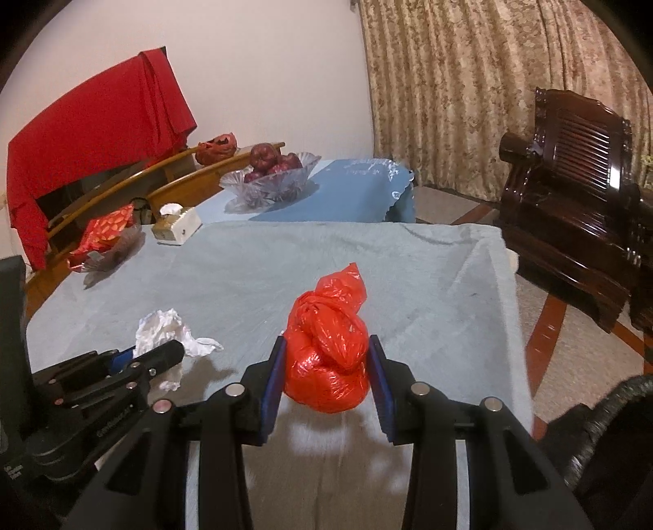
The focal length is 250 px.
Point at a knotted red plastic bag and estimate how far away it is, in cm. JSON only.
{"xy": [325, 335], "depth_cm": 11.4}
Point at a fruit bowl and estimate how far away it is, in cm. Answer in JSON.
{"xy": [284, 186], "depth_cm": 54.7}
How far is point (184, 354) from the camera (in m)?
0.160
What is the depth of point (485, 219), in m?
1.415
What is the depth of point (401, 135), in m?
1.964
